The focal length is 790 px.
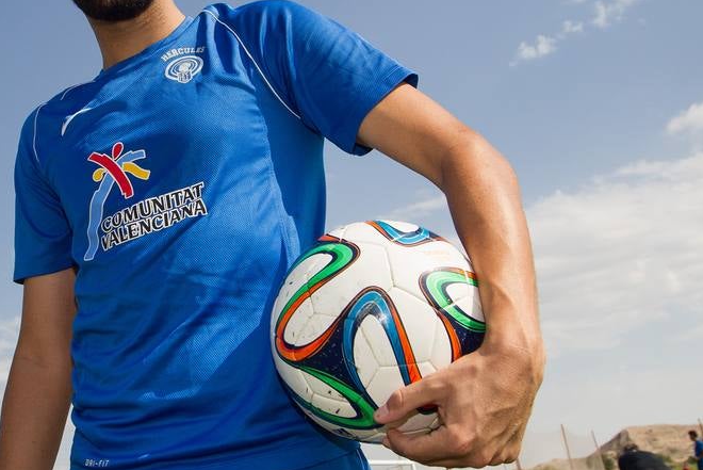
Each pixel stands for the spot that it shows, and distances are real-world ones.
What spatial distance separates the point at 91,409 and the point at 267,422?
483mm

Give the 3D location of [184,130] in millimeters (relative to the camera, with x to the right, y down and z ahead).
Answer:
(-386, -240, 1796)

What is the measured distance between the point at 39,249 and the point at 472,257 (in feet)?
4.50

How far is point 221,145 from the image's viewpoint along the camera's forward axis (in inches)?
69.8

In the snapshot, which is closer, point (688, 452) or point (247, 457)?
point (247, 457)

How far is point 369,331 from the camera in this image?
62.2 inches

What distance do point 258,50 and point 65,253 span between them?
83 cm

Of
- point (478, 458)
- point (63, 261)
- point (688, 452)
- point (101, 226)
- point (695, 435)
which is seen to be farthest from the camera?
point (688, 452)

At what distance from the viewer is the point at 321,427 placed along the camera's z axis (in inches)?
63.2

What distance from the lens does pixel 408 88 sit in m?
1.68

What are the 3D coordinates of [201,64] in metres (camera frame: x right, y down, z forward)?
(-0.37, -0.42, 1.91)

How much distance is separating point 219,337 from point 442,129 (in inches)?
24.7

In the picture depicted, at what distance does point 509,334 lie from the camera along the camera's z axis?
1.22 m

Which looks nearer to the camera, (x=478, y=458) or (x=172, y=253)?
(x=478, y=458)

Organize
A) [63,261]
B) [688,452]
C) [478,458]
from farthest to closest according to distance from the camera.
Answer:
[688,452] → [63,261] → [478,458]

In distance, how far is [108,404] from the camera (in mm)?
1733

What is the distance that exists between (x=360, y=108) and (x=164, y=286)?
1.88 feet

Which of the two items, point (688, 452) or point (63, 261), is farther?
point (688, 452)

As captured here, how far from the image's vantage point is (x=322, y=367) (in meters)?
1.55

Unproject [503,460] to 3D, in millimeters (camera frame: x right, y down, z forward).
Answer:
(229, 345, 1219)

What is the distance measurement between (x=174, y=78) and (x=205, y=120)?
0.19 metres

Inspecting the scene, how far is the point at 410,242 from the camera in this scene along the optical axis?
1715 millimetres

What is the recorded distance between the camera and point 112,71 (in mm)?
2086
